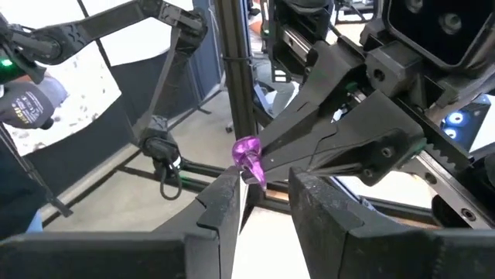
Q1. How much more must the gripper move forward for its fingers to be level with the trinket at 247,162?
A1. Moving straight along its axis, the tool tip reaches the level of the trinket at 247,162 after 13mm.

